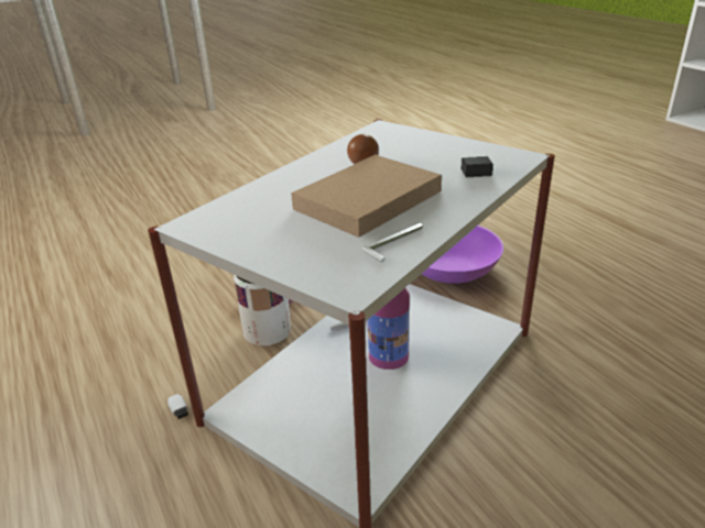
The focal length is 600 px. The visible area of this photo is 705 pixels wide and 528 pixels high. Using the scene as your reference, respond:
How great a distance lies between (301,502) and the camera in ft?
2.13

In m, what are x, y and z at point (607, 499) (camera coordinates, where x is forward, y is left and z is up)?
(0.637, -0.273, -0.253)

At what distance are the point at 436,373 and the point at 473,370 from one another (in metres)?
0.05

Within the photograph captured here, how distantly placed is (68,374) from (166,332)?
14.6 cm

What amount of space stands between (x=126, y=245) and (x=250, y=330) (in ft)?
1.41

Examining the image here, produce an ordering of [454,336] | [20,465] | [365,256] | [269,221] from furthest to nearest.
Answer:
[454,336] → [20,465] → [269,221] → [365,256]

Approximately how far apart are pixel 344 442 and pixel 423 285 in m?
0.37

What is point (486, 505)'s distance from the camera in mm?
637

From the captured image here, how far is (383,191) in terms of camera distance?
2.003 ft

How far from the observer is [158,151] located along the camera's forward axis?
62.16 inches

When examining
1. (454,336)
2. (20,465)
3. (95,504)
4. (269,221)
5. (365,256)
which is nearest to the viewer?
(365,256)

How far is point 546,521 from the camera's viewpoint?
61.8cm

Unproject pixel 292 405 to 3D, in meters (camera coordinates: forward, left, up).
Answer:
(0.754, 0.076, -0.179)

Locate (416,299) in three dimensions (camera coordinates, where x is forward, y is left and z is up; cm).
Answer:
(93.9, -10.2, -5.6)

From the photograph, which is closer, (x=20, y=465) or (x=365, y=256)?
(x=365, y=256)

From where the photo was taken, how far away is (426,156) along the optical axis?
742 mm

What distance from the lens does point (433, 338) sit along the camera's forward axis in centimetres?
85.7

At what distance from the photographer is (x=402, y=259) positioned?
0.54 meters

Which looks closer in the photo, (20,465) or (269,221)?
(269,221)

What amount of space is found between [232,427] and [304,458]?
0.340 ft

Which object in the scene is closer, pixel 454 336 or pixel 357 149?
pixel 357 149

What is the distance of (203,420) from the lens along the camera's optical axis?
74.3cm

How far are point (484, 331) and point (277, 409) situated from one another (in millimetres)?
320
